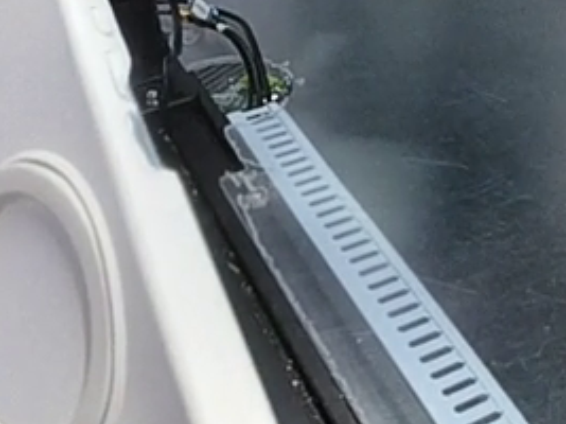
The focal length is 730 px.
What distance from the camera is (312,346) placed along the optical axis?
1.167 feet

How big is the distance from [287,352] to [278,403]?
35 mm

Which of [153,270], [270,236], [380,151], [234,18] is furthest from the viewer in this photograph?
[234,18]

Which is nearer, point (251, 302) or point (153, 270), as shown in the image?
point (153, 270)

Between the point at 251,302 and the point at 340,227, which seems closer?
the point at 251,302

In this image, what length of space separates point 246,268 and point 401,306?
89mm

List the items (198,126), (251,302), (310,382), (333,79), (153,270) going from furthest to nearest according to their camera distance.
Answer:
(333,79), (198,126), (251,302), (310,382), (153,270)

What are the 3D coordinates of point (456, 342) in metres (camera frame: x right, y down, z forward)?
(0.087, 0.065, 0.352)

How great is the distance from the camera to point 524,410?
1.042 ft

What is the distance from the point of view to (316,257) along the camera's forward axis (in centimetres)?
40.5

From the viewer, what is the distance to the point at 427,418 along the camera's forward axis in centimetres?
32.0

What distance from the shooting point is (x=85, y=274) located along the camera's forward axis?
112mm

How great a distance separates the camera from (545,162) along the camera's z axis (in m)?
0.456

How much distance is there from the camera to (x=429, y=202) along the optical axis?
0.435 meters

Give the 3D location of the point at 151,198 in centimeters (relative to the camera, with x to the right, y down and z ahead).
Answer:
(-2.0, -0.2, 11.1)

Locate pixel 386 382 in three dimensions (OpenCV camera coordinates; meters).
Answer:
(0.049, 0.081, 0.337)

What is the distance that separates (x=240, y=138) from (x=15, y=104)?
37.2 centimetres

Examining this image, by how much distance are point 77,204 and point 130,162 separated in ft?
0.037

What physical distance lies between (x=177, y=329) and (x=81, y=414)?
2.5cm

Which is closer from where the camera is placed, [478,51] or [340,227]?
[340,227]

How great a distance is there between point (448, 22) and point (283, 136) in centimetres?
22.1

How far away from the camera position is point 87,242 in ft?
0.364

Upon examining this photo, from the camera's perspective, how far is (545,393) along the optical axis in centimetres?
32.3
